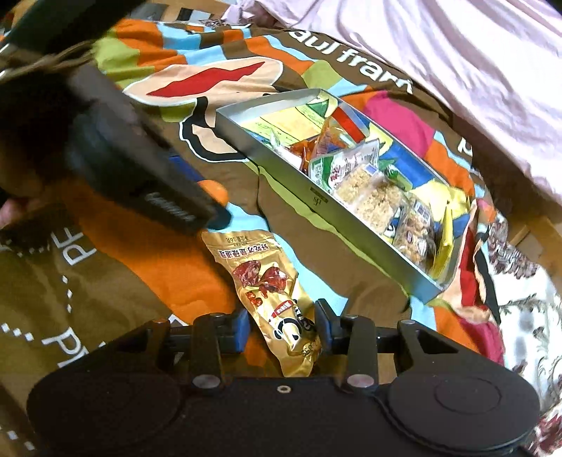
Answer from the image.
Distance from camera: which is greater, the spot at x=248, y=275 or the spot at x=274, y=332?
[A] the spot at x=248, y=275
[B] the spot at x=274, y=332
A
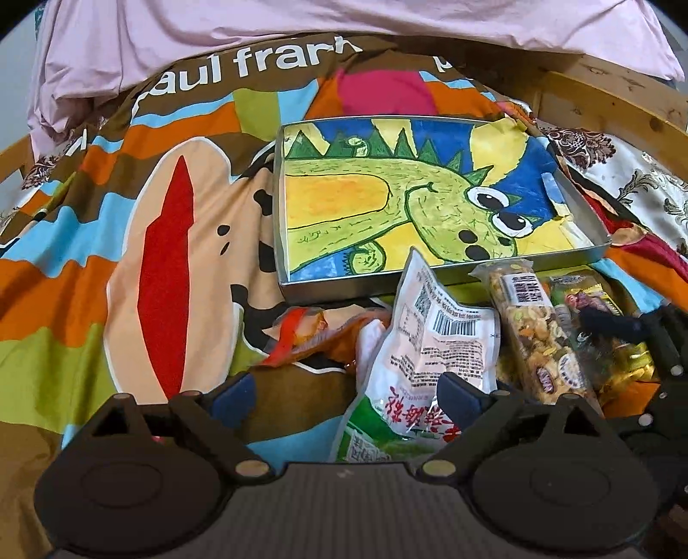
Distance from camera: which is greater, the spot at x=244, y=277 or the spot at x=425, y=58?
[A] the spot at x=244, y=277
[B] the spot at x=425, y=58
B
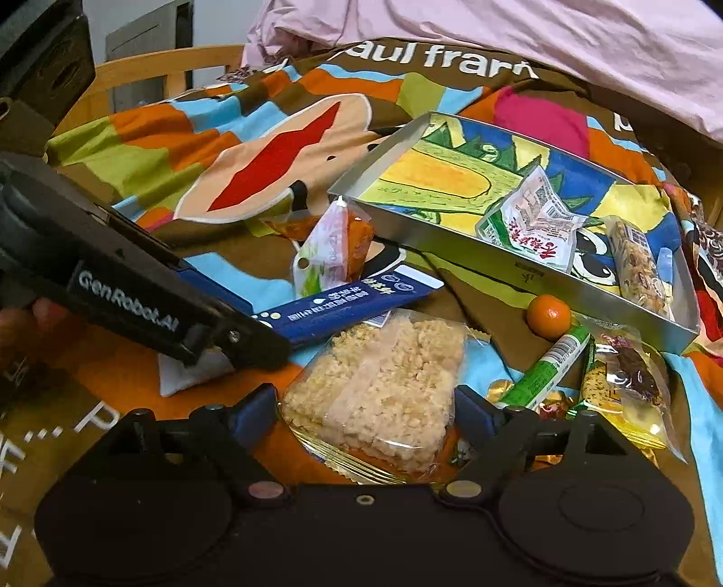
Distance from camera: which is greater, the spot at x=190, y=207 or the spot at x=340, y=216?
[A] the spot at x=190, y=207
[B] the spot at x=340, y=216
A
